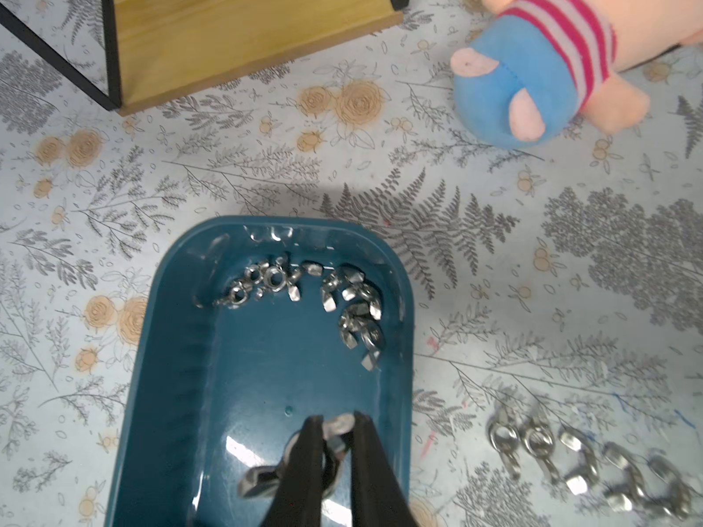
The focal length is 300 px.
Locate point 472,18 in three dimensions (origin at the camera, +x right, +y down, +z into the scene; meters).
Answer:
(0.109, -0.208, 0.275)

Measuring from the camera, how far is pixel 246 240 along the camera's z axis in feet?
0.718

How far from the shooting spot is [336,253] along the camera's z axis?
22.8 centimetres

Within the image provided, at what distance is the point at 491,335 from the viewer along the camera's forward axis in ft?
0.730

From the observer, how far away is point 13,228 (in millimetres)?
278

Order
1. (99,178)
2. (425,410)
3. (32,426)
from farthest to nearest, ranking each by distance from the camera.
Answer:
1. (99,178)
2. (32,426)
3. (425,410)

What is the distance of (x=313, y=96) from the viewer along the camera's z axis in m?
0.275

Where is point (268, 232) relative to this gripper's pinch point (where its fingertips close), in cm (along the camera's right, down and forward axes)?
(-5.3, -7.1, 10.4)

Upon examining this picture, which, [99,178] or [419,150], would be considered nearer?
[419,150]

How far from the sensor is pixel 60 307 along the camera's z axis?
25.7 centimetres

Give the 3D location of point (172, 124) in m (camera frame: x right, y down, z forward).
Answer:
(-0.178, -0.128, 0.284)

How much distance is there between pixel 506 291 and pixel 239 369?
212 millimetres

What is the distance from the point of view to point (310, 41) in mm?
277

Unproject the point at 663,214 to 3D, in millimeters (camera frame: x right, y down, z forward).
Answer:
(229, -34, 230)

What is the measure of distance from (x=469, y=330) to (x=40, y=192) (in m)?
0.424

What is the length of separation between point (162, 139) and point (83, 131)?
0.095 m

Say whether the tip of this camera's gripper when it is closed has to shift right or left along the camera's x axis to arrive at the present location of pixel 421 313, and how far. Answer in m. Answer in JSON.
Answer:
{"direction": "right", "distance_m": 0.057}

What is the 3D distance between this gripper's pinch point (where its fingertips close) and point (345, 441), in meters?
0.004

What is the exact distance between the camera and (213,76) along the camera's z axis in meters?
0.280

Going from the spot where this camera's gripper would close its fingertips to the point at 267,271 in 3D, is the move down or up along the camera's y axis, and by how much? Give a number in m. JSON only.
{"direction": "up", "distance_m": 0.044}

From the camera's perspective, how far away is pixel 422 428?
0.215 m

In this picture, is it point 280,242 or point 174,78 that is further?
point 174,78

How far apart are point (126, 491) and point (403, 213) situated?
0.830 feet

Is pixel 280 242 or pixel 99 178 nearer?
pixel 280 242

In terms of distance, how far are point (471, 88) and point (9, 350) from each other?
43.6 centimetres

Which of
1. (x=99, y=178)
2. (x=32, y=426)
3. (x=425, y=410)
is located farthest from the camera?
(x=99, y=178)

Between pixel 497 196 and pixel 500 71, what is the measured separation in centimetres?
8.4
